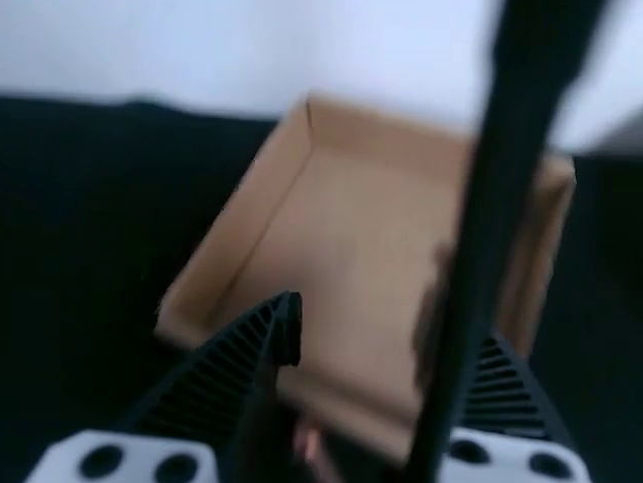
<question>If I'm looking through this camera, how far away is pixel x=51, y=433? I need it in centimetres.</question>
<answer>Close to 23.4 cm.</answer>
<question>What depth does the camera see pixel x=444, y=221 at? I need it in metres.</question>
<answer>Maybe 0.249 m.</answer>
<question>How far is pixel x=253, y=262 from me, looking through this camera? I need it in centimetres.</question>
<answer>It's 25.6 cm away.</answer>
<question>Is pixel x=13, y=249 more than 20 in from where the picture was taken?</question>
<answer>No</answer>
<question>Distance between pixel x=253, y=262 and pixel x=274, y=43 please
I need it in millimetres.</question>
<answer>roughly 124 mm</answer>
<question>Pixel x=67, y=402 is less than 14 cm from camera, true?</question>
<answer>No</answer>
